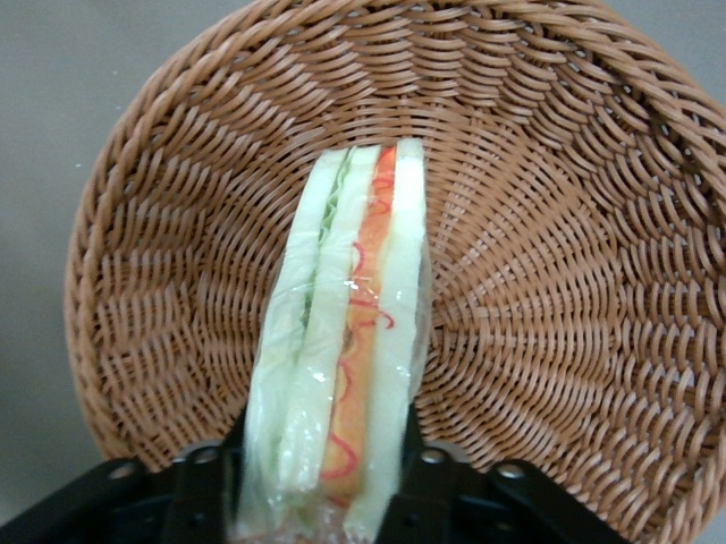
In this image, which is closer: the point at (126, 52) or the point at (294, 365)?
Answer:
point at (294, 365)
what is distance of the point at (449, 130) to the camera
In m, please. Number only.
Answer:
0.206
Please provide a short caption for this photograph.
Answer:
Wrapped sandwich held above a wicker basket
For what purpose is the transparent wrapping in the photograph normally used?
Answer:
It is normally used to keep food fresh and clean.
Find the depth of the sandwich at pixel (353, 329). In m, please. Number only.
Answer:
0.138
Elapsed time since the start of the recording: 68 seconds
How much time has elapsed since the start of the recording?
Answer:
The elapsed time is 68 seconds.
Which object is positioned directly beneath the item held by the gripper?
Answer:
A woven basket
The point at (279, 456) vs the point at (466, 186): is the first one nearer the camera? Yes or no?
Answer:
Yes.
